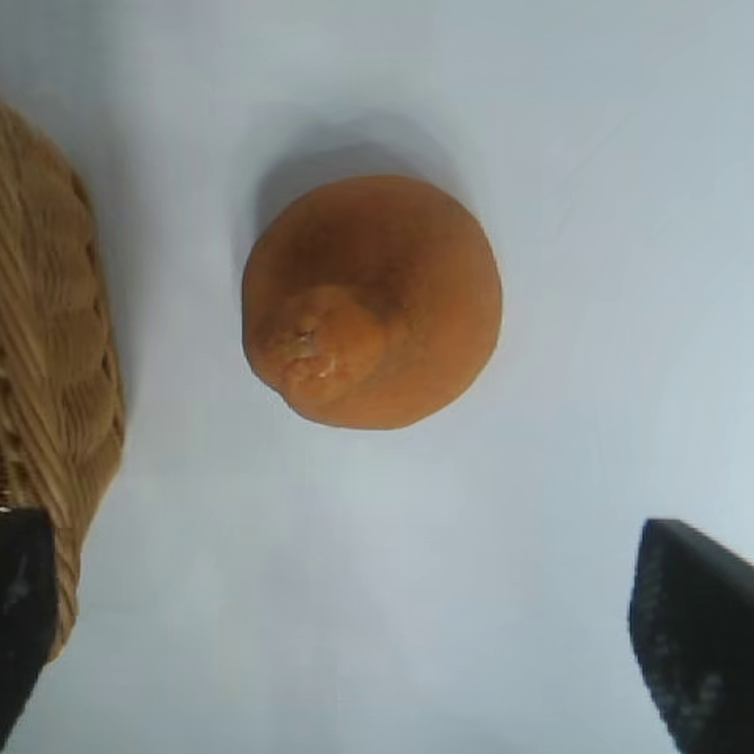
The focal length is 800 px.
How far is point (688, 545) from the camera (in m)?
0.108
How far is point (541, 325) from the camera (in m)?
0.277
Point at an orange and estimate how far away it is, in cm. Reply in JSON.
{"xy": [373, 300], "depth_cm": 22.2}
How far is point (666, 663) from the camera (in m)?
0.111
